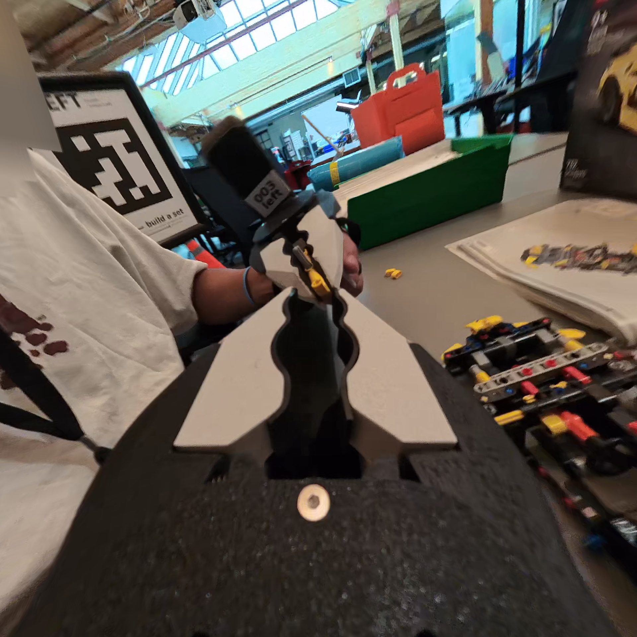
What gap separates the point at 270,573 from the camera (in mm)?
41

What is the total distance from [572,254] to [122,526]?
1.347 ft

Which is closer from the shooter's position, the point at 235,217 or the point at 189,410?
the point at 189,410

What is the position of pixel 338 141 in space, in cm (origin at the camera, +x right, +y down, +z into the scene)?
(29.2, -257.9, 389.5)

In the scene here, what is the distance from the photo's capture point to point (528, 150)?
2.196 feet

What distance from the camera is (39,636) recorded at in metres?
0.039

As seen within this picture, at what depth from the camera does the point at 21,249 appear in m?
0.267

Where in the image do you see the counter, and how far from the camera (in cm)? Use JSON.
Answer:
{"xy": [431, 296], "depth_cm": 33.0}

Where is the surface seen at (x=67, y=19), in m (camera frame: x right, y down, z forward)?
(-3.387, -4.031, 3.606)

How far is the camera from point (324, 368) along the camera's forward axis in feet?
0.874

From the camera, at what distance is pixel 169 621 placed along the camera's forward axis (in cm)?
3.7

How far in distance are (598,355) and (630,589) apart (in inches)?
4.68

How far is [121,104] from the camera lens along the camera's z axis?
50.7 cm

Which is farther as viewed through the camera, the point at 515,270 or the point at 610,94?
the point at 610,94

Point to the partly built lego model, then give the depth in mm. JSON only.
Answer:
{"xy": [537, 365], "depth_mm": 181}

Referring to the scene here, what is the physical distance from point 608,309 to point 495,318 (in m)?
0.076

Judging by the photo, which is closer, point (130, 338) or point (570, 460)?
point (570, 460)

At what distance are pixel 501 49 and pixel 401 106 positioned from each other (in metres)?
5.133

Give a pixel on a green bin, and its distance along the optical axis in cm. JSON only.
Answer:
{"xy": [427, 196], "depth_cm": 46.5}

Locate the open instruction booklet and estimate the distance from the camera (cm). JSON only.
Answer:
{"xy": [558, 262], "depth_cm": 29.0}

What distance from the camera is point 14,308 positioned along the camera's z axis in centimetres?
24.0
